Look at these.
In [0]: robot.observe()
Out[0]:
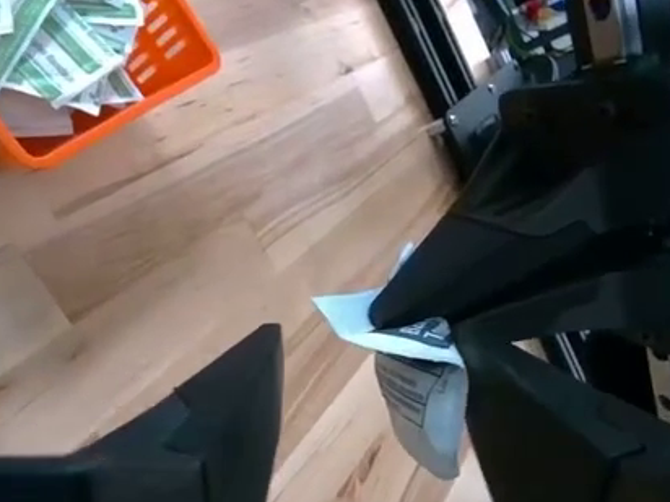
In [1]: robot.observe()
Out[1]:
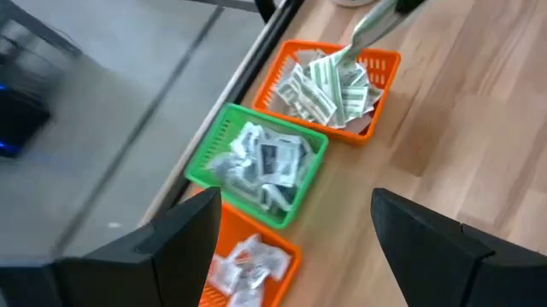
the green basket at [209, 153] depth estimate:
36.2 centimetres
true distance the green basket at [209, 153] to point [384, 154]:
21.7 centimetres
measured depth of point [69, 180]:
184.7 centimetres
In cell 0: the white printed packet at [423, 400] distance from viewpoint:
10.9 centimetres
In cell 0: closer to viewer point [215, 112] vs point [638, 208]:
Point [638, 208]
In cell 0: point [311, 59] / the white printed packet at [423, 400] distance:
33.4 centimetres
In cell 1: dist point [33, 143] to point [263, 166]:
262.8 centimetres
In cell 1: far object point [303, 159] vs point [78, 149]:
Point [78, 149]
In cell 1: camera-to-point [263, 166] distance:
31.5 centimetres
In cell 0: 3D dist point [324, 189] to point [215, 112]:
9.4 centimetres
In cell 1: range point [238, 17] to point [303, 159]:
181.1 centimetres
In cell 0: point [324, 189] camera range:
37.3 centimetres
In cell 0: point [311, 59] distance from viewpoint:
39.2 centimetres
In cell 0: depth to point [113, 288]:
25.2 centimetres
